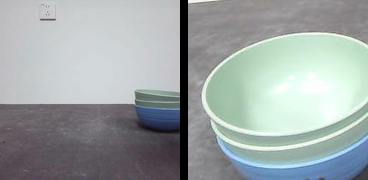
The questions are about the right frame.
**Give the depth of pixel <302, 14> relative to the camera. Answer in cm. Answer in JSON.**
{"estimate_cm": 66.7}

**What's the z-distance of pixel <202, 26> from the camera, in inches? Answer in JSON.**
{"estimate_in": 28.6}

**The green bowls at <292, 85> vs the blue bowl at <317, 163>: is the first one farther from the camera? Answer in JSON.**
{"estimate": true}

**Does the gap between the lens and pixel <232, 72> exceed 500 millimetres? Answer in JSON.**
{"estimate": false}

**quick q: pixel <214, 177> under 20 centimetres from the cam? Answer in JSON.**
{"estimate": false}

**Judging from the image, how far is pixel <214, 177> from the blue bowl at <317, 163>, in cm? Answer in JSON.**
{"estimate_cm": 13.0}

